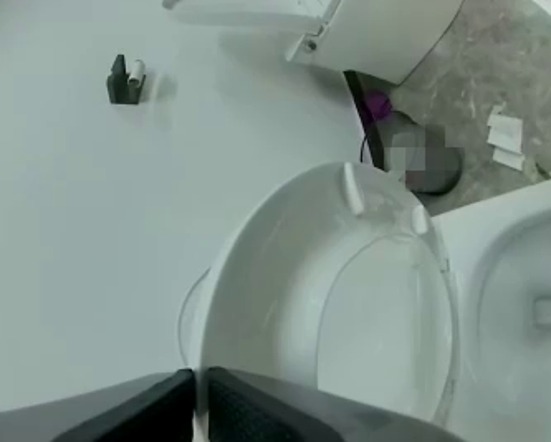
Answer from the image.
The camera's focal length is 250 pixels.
* **range to the point at (85, 310):** 49.1 cm
* **lens-to-point at (146, 158) distance:** 71.7 cm
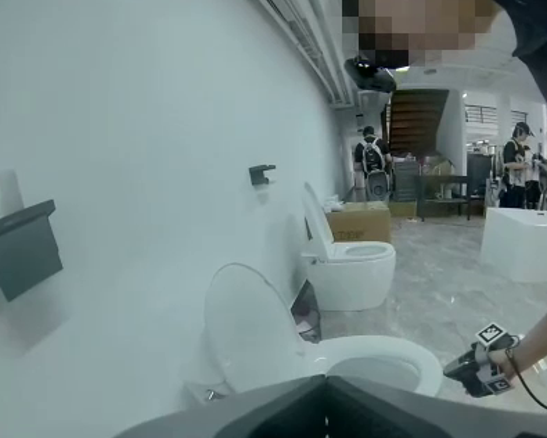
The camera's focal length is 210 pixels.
* **range to the point at (457, 139):** 347.8 cm
* **lens-to-point at (334, 90) distance:** 389.7 cm
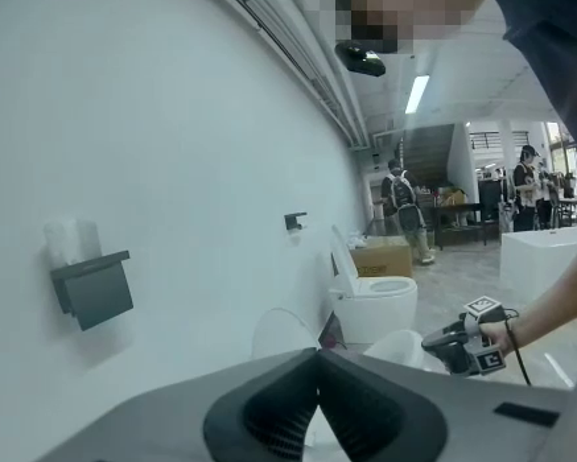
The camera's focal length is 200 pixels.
* **range to the point at (446, 153):** 411.7 cm
* **lens-to-point at (421, 320) distance:** 147.9 cm
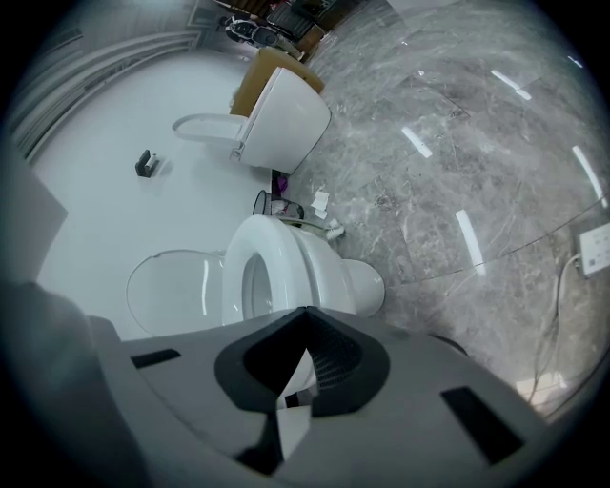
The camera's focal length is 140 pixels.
* **range to the point at (174, 271):** 42.6 cm
* **lens-to-point at (228, 163) distance:** 105.4 cm
